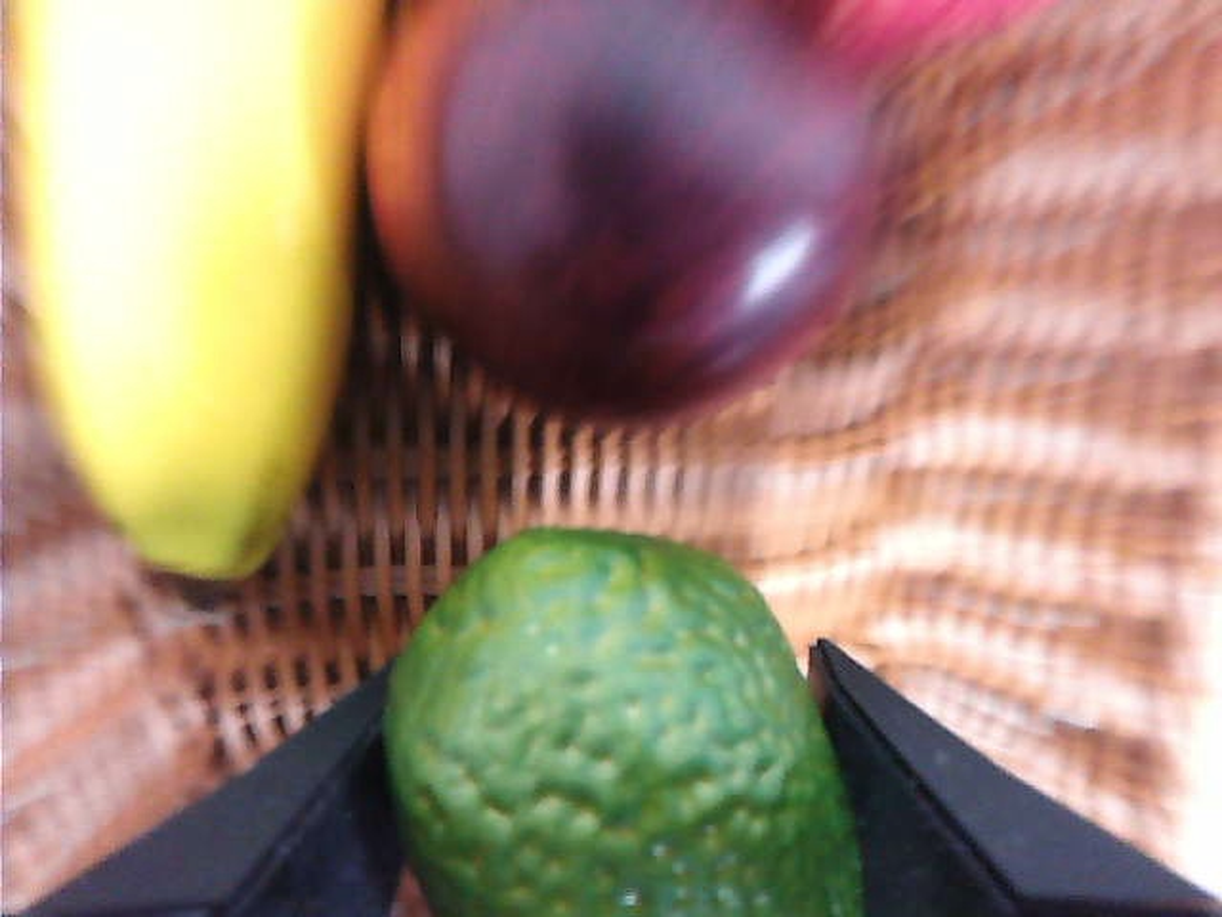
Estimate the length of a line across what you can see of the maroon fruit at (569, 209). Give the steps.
Actual span ≈ 6.6 cm
Edges: (373, 209), (879, 209)
Span in pixels = 879 − 373 = 506 px
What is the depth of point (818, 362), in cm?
16.8
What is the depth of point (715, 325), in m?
0.11
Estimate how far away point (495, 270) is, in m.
0.10
